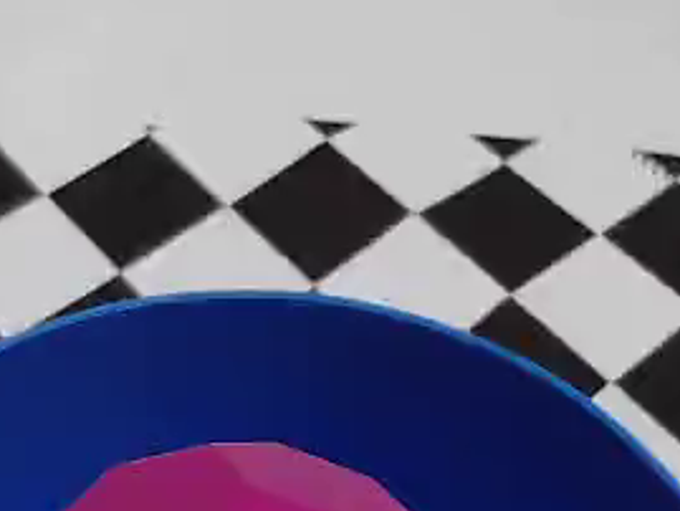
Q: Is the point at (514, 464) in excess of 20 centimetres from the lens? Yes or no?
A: No.
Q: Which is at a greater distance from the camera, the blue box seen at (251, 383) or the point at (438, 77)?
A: The point at (438, 77).
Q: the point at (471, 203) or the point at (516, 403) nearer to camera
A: The point at (516, 403).
